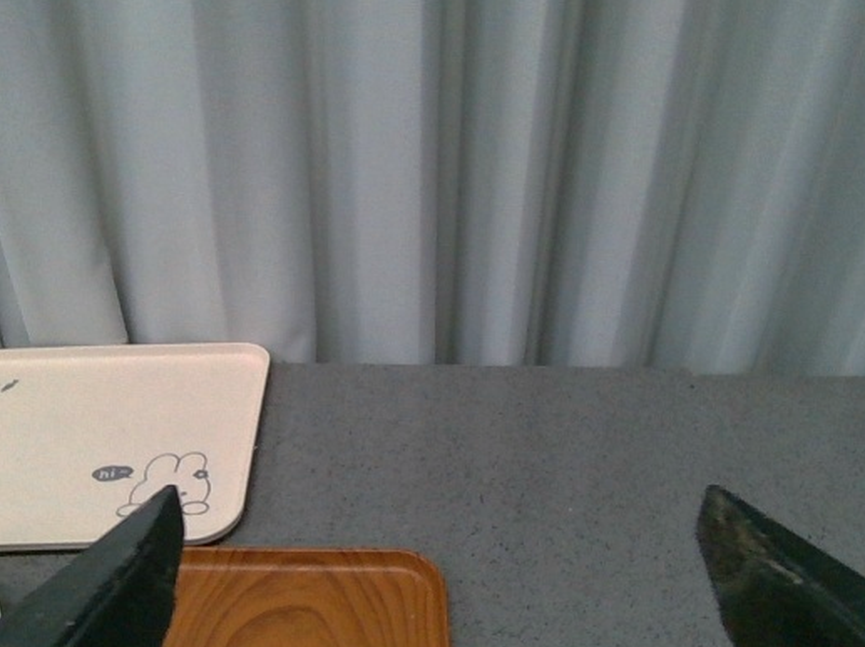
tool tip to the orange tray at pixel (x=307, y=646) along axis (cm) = 17.9
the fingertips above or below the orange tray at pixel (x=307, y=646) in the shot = above
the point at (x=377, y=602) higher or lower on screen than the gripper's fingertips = lower
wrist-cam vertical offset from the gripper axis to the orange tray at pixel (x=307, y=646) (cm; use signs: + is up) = -28.1
